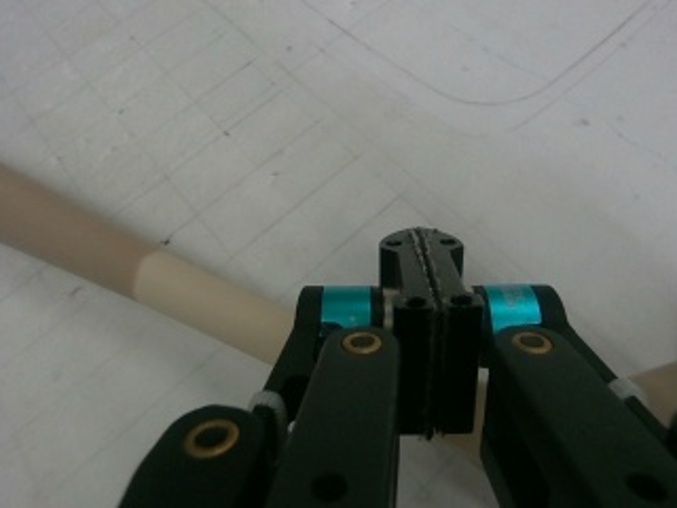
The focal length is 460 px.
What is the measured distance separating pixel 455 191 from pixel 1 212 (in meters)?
0.13

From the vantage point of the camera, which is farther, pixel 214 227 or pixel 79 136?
pixel 79 136

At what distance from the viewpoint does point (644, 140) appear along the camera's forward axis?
0.407 feet

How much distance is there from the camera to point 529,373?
57mm

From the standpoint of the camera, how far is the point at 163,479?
0.159ft

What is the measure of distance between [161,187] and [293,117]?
0.05 m

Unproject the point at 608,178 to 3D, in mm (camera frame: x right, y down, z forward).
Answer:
(75, -21, 121)

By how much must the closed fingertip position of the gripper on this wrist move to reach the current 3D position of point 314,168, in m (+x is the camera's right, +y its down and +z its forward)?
(-0.024, -0.032, 0.029)

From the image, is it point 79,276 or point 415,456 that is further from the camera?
point 79,276

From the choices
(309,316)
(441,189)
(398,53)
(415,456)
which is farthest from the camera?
(398,53)

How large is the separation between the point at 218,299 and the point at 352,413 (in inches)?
2.96

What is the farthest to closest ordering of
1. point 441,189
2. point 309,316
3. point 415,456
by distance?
point 441,189, point 415,456, point 309,316

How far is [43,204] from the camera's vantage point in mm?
142

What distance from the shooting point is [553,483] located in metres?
0.05

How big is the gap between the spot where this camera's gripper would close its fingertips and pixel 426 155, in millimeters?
44

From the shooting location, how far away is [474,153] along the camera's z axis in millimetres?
132

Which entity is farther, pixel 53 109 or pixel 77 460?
pixel 53 109

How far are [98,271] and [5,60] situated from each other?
0.12 metres

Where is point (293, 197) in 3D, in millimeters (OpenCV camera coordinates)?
(-13, -17, 138)

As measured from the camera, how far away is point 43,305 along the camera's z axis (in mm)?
139

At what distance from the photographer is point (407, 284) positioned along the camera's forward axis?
7.7cm

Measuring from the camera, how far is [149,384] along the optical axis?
123 millimetres

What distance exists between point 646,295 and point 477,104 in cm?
7.2

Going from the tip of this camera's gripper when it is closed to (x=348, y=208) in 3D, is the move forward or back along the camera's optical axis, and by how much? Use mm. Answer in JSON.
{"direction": "forward", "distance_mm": 21}

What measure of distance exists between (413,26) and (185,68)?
8.3 cm

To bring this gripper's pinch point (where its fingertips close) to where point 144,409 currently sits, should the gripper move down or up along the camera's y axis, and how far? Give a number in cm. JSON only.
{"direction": "down", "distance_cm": 3.3}

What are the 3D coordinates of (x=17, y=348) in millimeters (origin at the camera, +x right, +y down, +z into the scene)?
(-89, 26, 135)
